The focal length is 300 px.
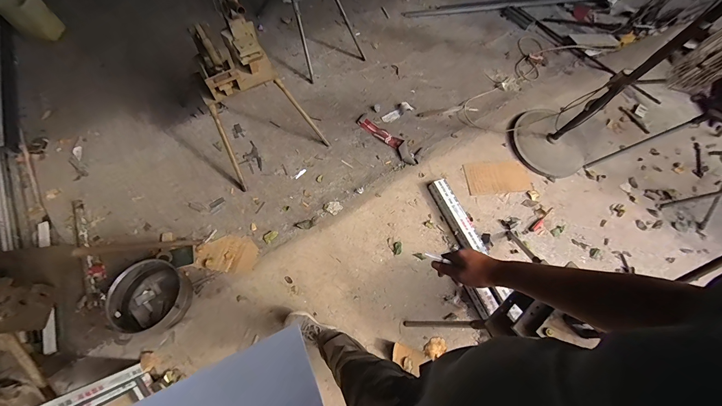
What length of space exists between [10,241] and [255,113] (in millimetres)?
1227

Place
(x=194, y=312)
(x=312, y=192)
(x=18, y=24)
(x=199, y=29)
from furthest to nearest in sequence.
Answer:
1. (x=18, y=24)
2. (x=312, y=192)
3. (x=194, y=312)
4. (x=199, y=29)

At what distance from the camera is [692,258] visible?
1.517m

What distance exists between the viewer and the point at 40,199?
1.460 m

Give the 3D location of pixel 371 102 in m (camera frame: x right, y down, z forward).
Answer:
(0.062, -0.606, 1.830)

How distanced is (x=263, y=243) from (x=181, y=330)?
0.473m

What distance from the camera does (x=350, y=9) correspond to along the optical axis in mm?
2093

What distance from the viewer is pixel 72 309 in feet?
4.155

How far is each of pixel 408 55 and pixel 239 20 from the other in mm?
1076

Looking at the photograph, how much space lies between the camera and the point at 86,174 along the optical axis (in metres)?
1.564

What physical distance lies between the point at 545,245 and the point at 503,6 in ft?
5.711

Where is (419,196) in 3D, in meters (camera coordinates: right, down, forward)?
(0.300, -0.032, 1.551)

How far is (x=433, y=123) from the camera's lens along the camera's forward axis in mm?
1771

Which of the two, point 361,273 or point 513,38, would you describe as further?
point 513,38

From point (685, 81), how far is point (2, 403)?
3283 mm

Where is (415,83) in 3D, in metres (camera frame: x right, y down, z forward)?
(0.338, -0.739, 1.877)

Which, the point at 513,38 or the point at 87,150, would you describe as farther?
the point at 513,38

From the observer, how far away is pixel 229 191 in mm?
1561

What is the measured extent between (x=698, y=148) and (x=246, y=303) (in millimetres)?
2602

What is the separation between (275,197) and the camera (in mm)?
1555

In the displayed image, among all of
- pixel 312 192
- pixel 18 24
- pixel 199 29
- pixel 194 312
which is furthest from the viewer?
pixel 18 24

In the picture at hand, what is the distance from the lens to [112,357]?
122.6 cm

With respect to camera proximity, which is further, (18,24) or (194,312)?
(18,24)
